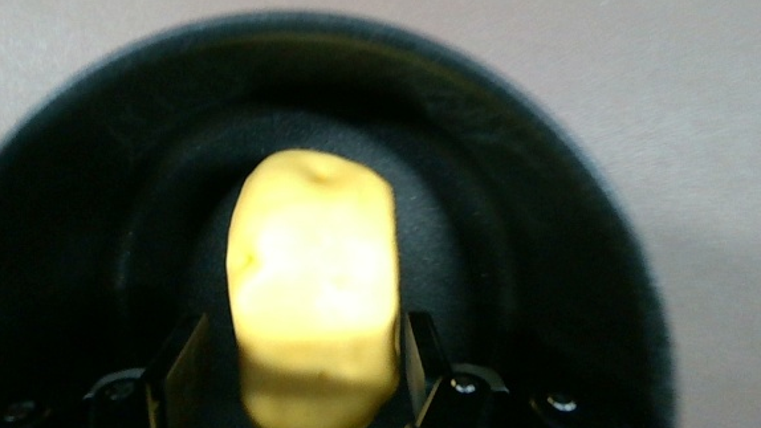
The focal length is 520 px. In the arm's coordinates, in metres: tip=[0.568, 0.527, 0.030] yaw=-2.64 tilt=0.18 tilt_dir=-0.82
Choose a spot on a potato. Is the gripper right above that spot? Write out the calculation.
Potato: at (310, 292)
Going straight down, the gripper lands at: (305, 334)
Offset right in the image ≈ 0.004 m
Offset up in the image ≈ 0.017 m
Image right, in the arm's axes = (cos(yaw), sin(yaw)) = (cos(-2.64), sin(-2.64)) = (-0.877, -0.481)
Image up, in the arm's axes = (-sin(yaw), cos(yaw)) = (0.481, -0.877)
Move = offset right · image right + offset up · image up = 0.004 · (-0.877, -0.481) + 0.017 · (0.481, -0.877) = (0.005, -0.017) m
New position = tip + move = (0.568, 0.527) + (0.005, -0.017) = (0.573, 0.510) m
Length of the move = √(0.005² + (-0.017)²) = 0.018 m
Lined up (within 0.02 m)? 0.018 < 0.02, so yes
